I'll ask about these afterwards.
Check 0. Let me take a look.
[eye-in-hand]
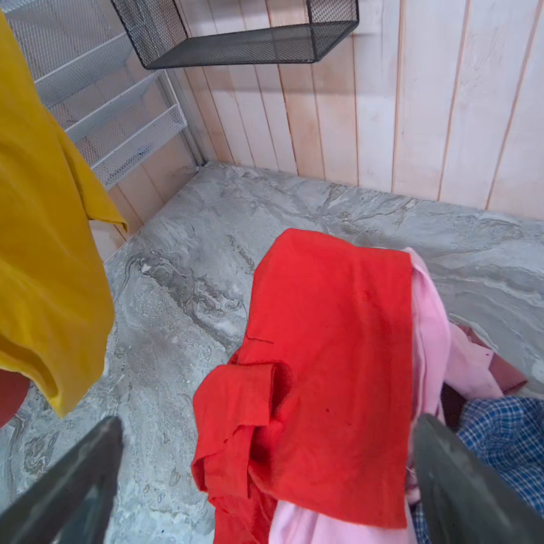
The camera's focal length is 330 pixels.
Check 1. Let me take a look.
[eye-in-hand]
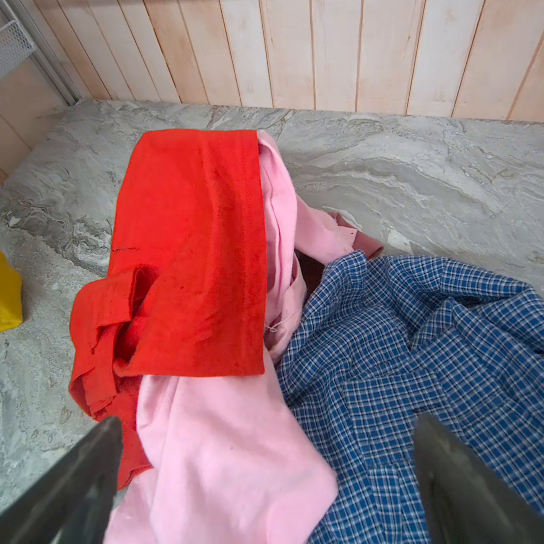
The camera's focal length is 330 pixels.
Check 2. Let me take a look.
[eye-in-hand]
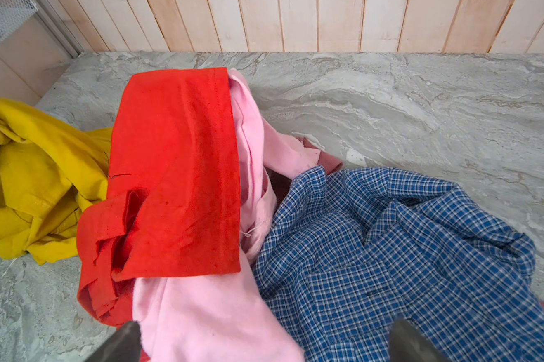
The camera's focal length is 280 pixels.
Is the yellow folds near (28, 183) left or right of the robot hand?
left
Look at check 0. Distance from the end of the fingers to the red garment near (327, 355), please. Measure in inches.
7.1
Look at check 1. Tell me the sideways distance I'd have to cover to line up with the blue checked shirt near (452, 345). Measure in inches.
right by 5.4
